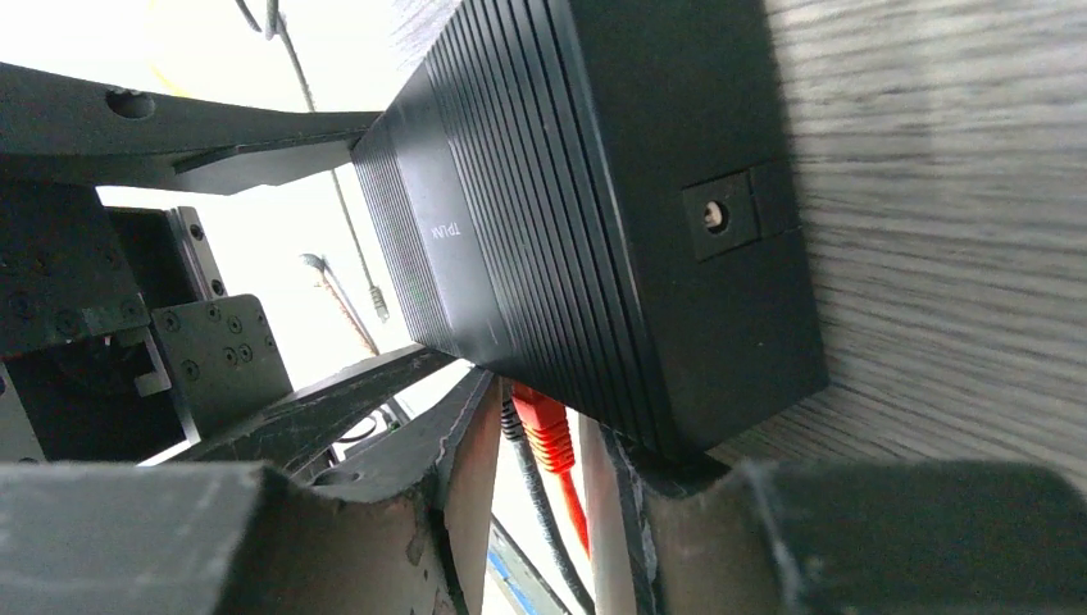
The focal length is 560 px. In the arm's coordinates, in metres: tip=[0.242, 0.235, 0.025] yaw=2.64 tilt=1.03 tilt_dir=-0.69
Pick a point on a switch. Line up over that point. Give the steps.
Switch: at (603, 218)
Where the gripper would land: (576, 354)
Gap right in the picture ≈ 0.041 m
Gap up in the picture ≈ 0.074 m
Picture right, in the arm's axes = (cos(yaw), sin(yaw)) = (cos(2.64), sin(2.64)) = (-0.877, 0.481)
Picture up, in the arm's axes = (-sin(yaw), cos(yaw)) = (-0.481, -0.877)
Move = gap right · picture right + gap up · picture up = 0.041 · (-0.877, 0.481) + 0.074 · (-0.481, -0.877) = (-0.072, -0.045) m
New position = tip + move = (0.242, 0.235) + (-0.072, -0.045) = (0.170, 0.190) m
Distance to move = √((-0.072)² + (-0.045)²) = 0.085 m
Lined up to begin with (within 0.02 m)? 0.085 ≥ 0.02, so no
